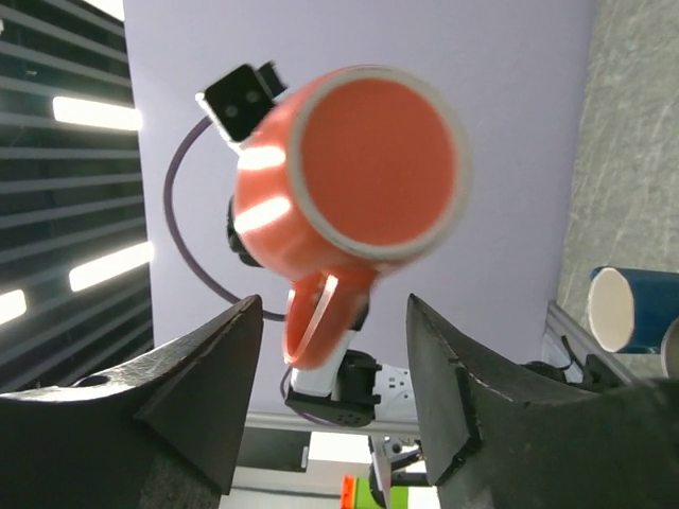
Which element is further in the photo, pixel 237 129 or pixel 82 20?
pixel 82 20

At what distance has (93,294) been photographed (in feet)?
8.038

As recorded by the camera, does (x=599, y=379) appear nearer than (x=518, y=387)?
No

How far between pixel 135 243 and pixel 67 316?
723 millimetres

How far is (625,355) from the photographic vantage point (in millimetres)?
575

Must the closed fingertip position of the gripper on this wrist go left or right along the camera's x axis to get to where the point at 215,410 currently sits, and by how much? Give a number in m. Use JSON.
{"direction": "left", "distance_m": 0.026}

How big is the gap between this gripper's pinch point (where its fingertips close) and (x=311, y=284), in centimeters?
1.5

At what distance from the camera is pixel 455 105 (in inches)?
30.51

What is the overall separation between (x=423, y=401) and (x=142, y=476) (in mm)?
71

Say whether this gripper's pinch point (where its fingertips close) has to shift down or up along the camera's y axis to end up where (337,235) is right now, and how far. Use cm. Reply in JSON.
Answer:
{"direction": "up", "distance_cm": 2.3}

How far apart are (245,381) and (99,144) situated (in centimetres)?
289.2

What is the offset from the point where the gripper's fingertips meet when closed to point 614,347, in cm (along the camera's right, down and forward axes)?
(26.1, 7.2, 24.6)

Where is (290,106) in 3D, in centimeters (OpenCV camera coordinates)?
(-1.8, -4.6, 13.0)

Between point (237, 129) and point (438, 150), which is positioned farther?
point (237, 129)

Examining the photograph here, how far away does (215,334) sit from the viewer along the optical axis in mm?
103

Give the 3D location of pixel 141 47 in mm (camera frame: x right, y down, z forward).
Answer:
(-407, -405, 814)

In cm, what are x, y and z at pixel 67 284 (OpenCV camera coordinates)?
(-153.0, 17.7, 225.0)

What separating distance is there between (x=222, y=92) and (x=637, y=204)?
1.807 feet

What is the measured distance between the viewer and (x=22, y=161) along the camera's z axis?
1.992m

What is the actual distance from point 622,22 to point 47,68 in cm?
260.4

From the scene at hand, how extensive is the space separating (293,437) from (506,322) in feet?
1.900

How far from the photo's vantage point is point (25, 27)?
202.4 cm

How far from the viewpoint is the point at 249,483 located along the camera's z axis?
3.163 meters

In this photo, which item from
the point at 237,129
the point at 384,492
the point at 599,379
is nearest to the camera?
the point at 237,129

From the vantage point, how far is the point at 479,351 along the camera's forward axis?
93mm

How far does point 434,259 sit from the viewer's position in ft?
2.767

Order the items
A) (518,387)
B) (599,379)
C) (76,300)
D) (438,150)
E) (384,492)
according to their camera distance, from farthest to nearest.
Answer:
(76,300) → (384,492) → (599,379) → (438,150) → (518,387)
